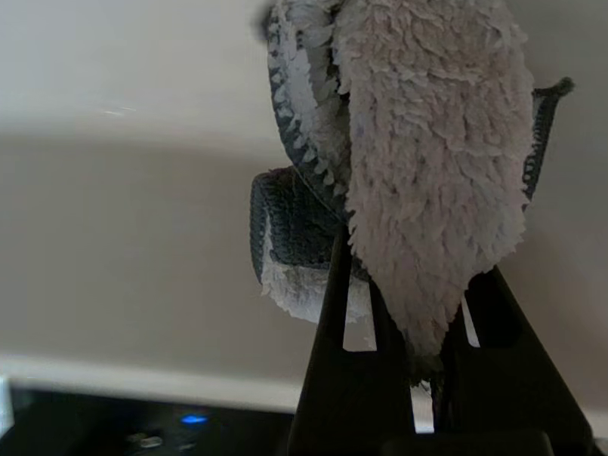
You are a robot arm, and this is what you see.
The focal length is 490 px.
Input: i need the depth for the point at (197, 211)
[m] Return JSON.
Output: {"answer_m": 0.232}
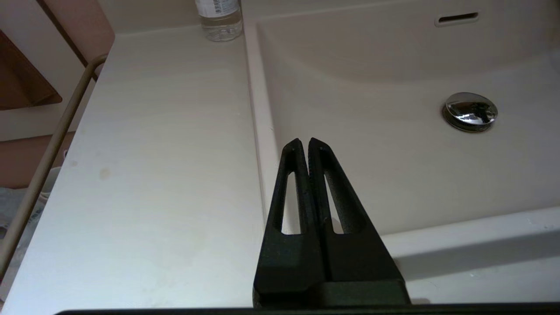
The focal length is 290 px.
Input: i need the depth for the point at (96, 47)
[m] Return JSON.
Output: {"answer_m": 0.511}
